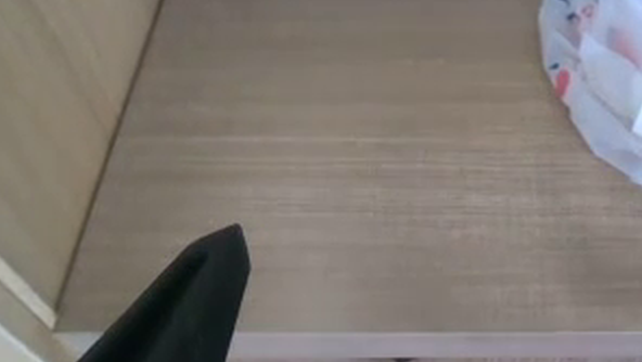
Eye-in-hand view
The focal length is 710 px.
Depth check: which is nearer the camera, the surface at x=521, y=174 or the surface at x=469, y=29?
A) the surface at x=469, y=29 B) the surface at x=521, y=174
B

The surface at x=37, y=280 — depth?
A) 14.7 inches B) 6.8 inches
A

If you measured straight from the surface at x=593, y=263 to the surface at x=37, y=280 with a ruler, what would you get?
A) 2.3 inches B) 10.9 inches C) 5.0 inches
B

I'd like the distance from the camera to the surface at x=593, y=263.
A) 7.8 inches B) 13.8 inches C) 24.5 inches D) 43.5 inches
B

